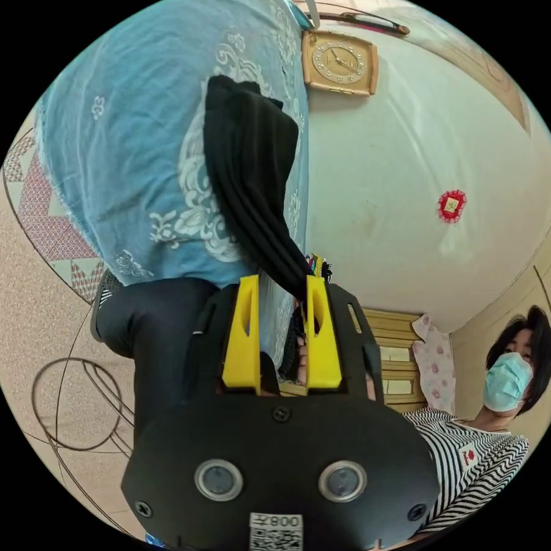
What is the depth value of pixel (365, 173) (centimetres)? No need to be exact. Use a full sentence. In this image, the depth of pixel (365, 173) is roughly 156 cm.
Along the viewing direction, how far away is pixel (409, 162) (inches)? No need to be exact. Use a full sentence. Along the camera's viewing axis, pixel (409, 162) is 50 in out.
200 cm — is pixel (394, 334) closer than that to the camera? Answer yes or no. no
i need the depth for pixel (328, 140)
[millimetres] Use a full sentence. Looking through the camera, pixel (328, 140) is about 1425 mm away.
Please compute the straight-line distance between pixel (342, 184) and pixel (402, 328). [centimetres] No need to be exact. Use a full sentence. The real-world distance between pixel (342, 184) and pixel (402, 328) is approximately 304 cm.
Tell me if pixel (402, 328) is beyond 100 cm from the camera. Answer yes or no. yes
